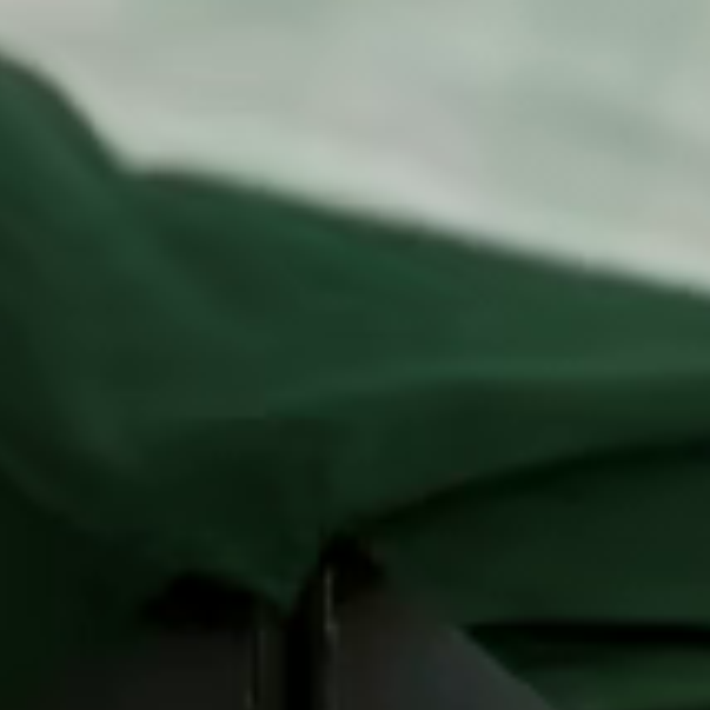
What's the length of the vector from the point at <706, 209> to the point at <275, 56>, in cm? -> Measured in 3D, the distance from the point at <706, 209> to the point at <275, 56> is 10.3cm.
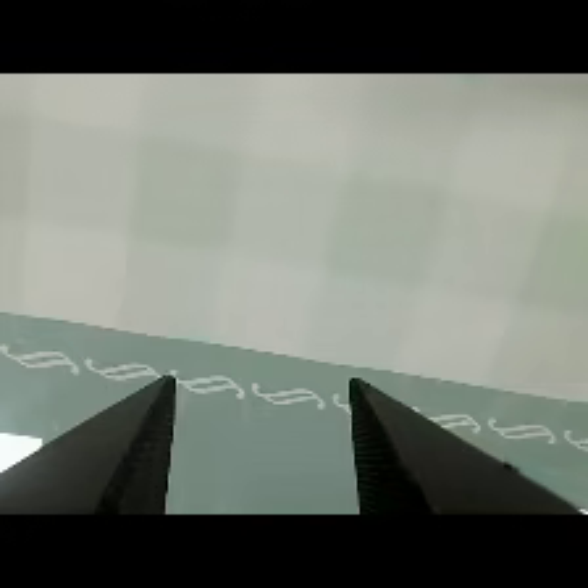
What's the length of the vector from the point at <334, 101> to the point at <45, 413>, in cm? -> Measured in 3D, the distance from the point at <334, 101> to the point at <45, 413> is 17.7cm.
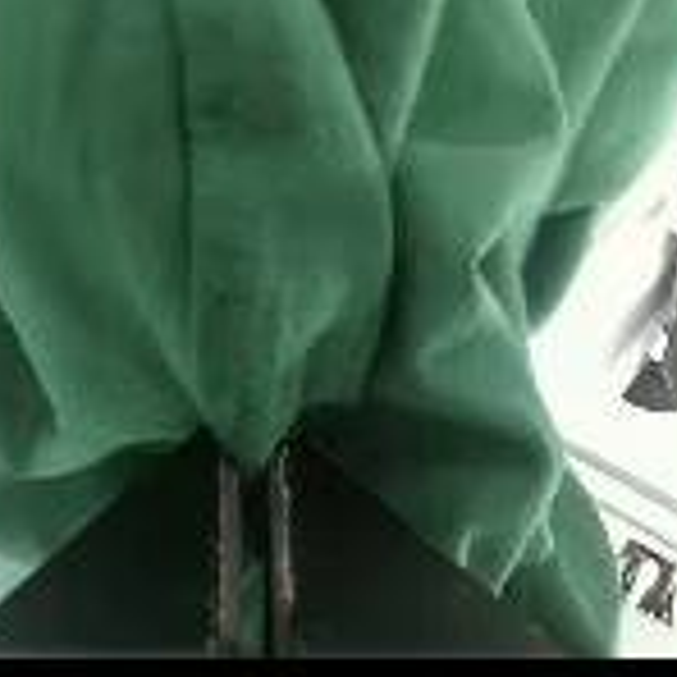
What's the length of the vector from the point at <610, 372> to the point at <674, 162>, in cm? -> Measured in 3D, the distance from the point at <610, 372> to the point at <674, 162> is 13.9cm.
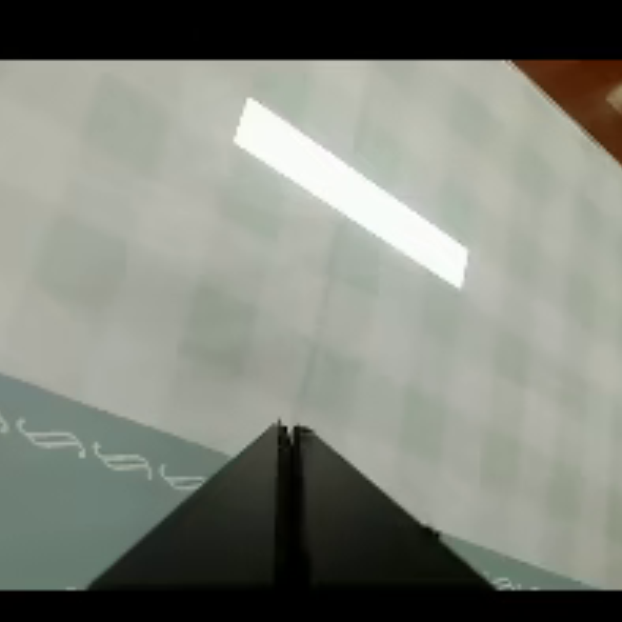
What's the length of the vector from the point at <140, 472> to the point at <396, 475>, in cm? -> Measured in 3D, the distance from the point at <140, 472> to the point at <396, 475> is 16.5cm.
